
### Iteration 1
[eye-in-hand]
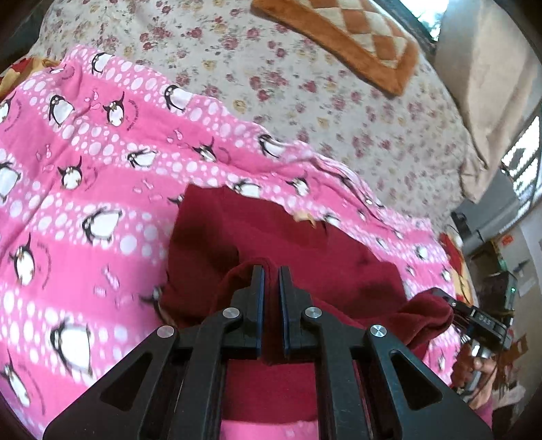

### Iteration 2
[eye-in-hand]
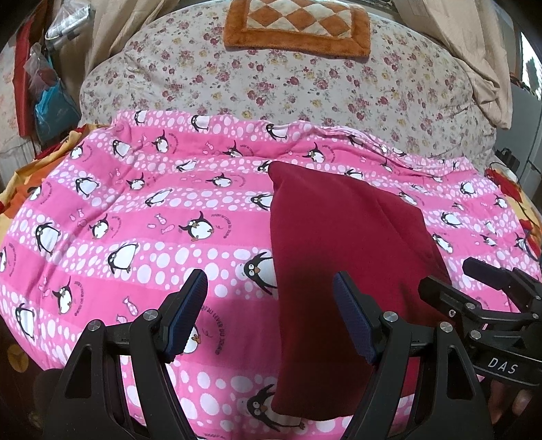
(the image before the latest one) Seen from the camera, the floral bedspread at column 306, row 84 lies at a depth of 35 centimetres.
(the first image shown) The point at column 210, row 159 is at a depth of 35 centimetres.
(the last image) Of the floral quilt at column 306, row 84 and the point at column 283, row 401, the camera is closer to the point at column 283, row 401.
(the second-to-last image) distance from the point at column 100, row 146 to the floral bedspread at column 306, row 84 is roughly 38 centimetres
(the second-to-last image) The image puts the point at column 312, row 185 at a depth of 42 centimetres.
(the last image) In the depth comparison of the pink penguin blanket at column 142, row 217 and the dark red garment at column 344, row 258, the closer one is the dark red garment.
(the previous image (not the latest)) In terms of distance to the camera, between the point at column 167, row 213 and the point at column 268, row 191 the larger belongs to the point at column 268, row 191.
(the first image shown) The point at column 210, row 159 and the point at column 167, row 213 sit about 15 centimetres from each other.
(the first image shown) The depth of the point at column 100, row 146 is 23 centimetres.
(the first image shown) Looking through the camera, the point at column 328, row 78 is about 35 centimetres away.
